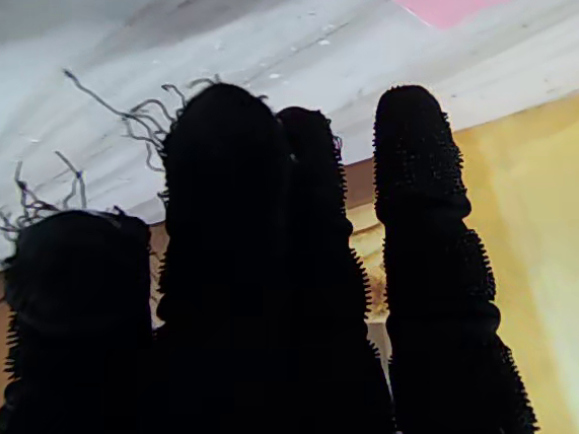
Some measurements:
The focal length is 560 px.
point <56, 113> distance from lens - 21.3 cm
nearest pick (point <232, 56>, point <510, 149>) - point <232, 56>
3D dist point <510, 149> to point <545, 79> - 11.1 cm
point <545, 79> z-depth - 39.0 cm
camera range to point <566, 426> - 44.1 cm
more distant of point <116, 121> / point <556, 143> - point <556, 143>
